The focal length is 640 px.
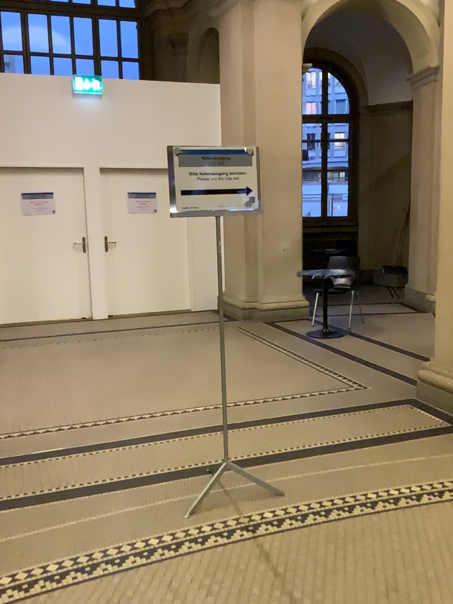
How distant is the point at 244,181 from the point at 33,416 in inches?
96.6

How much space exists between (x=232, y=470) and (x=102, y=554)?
999 millimetres

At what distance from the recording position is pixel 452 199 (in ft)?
14.1

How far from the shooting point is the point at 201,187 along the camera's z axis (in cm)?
306

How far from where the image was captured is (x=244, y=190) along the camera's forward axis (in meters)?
3.12

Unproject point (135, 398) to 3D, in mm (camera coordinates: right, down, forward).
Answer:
(-691, 731, 4898)

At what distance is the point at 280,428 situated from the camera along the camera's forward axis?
4180mm

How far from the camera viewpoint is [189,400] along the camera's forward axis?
4805 mm

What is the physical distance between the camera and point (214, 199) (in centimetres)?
309

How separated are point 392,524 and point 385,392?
201cm

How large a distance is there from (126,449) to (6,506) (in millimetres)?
873

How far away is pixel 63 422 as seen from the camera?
4.40m

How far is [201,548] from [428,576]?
0.93 metres

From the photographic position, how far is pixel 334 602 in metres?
2.34

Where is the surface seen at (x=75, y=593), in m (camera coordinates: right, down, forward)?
(-0.57, 1.11, 2.46)

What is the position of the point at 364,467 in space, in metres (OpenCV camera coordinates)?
(0.76, 0.91, 3.52)

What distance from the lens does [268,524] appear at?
2.93 metres
